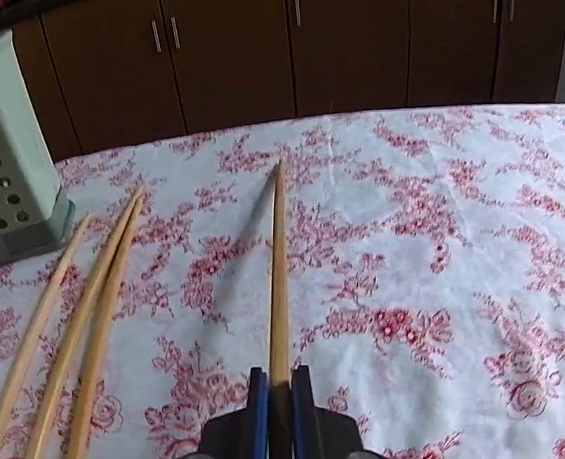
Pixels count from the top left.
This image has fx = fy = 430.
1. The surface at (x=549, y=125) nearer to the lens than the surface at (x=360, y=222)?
no
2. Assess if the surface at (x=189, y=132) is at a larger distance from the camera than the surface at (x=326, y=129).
yes
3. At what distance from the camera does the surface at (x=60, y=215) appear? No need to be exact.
0.27 m
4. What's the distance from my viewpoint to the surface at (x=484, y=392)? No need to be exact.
0.16 m
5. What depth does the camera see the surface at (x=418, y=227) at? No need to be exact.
0.25 m
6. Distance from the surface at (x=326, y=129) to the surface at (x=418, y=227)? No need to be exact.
0.14 m
